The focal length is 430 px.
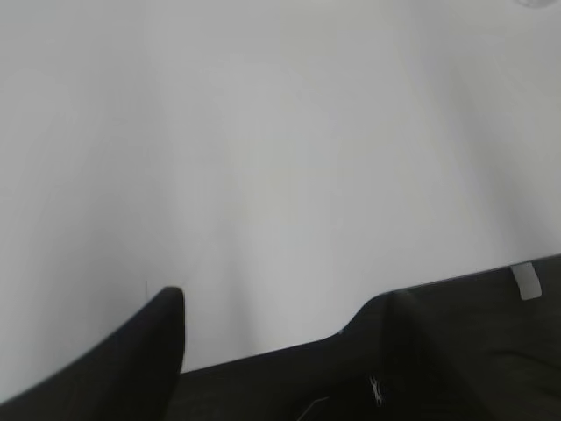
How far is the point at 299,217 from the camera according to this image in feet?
1.248

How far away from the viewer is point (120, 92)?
0.414m

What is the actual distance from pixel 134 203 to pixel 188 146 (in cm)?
7.1

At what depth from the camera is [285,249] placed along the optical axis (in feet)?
1.209

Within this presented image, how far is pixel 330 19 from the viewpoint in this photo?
472 mm

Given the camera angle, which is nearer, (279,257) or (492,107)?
(279,257)

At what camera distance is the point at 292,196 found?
0.388m

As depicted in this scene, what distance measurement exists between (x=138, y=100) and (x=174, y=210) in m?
0.119

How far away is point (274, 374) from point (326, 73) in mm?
290

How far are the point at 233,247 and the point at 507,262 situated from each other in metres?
0.240

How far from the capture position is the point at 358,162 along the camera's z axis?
0.407 meters

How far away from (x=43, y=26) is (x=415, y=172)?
394mm

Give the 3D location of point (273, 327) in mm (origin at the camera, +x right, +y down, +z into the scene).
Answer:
(-6, 104, 343)

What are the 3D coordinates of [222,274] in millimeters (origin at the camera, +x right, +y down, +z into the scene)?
(-48, 64, 356)

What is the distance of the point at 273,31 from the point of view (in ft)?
1.507

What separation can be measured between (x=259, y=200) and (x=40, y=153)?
0.645 feet

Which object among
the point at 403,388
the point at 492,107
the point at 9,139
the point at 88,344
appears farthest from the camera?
the point at 492,107

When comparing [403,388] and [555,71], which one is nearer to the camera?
[403,388]

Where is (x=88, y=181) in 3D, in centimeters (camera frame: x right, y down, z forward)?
(-16.7, -1.2, 37.7)

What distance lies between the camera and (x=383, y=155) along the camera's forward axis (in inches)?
16.23

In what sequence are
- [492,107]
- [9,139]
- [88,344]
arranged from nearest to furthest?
[88,344], [9,139], [492,107]

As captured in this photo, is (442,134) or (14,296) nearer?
(14,296)

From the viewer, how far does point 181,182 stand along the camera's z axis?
0.384m
